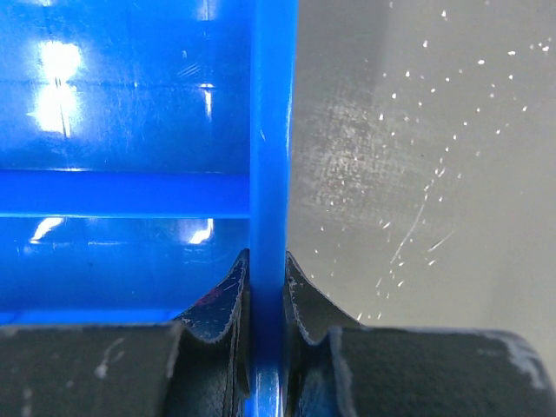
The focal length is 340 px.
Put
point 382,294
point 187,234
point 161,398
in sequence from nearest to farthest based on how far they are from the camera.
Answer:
point 161,398 < point 187,234 < point 382,294

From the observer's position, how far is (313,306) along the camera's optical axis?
87 millimetres

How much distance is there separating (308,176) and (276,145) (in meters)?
0.10

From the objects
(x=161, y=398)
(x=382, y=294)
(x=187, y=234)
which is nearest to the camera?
(x=161, y=398)

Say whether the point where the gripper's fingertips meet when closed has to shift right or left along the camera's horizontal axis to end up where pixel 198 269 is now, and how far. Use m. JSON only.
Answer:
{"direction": "left", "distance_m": 0.041}

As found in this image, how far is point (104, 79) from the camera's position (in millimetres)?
155

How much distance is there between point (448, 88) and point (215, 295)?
157 mm

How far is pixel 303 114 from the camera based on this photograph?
0.563 feet

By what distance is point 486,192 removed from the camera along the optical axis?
193 millimetres

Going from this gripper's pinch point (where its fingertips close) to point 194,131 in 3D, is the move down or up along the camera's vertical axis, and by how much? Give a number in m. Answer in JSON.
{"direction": "up", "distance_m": 0.059}

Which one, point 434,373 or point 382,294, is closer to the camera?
point 434,373

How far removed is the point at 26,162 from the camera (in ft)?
0.55

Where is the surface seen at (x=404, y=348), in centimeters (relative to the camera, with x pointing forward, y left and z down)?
(3.3, -1.2, 1.3)

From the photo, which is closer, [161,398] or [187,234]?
[161,398]

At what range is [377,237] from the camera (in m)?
0.20

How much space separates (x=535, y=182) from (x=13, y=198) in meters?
0.27

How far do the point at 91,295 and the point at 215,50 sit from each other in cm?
14.9

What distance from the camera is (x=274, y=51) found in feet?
0.26

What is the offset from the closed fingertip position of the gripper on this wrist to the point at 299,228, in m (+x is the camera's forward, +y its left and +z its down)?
(0.043, -0.016, -0.010)

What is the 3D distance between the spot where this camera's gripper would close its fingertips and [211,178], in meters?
0.05

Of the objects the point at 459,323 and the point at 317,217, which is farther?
the point at 459,323

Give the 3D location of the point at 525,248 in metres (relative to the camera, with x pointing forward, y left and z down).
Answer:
(0.208, -0.153, 0.023)

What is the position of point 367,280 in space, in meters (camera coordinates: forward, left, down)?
(0.207, -0.055, 0.042)

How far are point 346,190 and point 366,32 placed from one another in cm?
7.8

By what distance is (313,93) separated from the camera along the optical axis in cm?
16.8

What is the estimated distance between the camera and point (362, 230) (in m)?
0.20

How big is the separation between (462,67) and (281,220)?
139 mm
